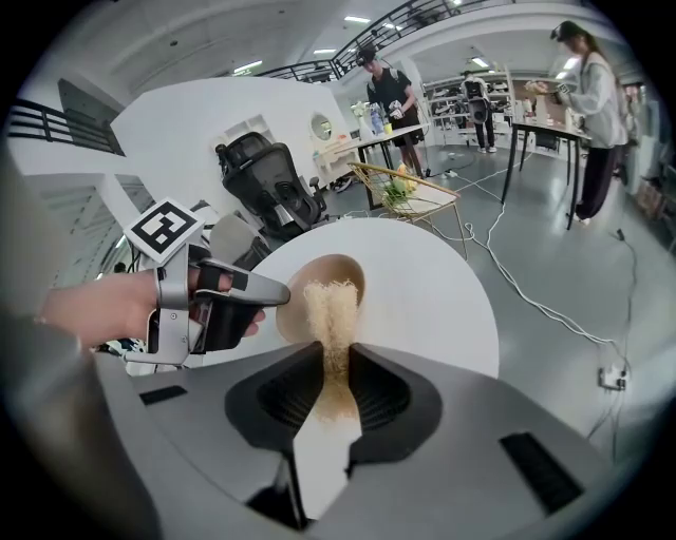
depth reading for the spot at x=305, y=123	241 centimetres
depth reading for the spot at x=340, y=169	310 centimetres
depth reading for the spot at x=453, y=151	240 centimetres
depth reading for the spot at x=327, y=167	284 centimetres
